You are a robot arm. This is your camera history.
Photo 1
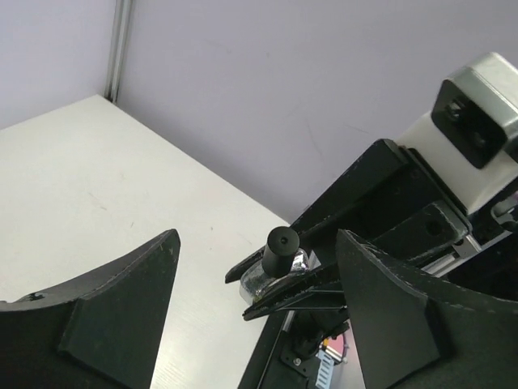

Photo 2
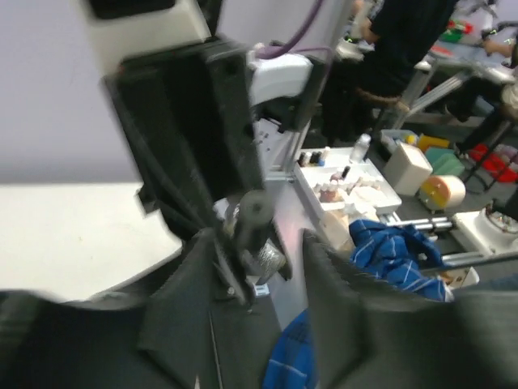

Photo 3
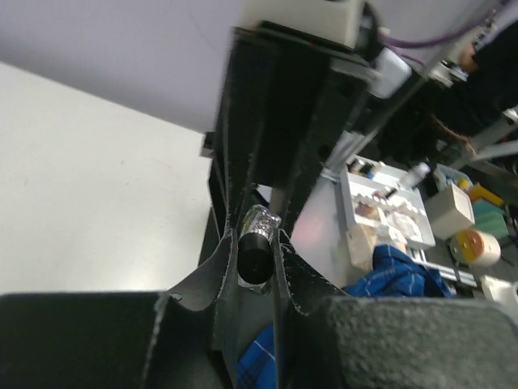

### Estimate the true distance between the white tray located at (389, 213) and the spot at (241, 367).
about 22.4 in

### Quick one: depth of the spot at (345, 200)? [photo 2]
about 32.9 in

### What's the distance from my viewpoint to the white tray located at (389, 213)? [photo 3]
about 33.9 in

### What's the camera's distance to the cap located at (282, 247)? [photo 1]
about 5.6 in

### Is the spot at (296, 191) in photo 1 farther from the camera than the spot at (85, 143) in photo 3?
yes

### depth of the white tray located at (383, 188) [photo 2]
about 36.7 in

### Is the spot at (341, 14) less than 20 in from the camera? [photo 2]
no

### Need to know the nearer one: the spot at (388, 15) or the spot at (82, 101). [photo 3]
the spot at (388, 15)

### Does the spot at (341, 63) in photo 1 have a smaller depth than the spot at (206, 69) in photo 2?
no

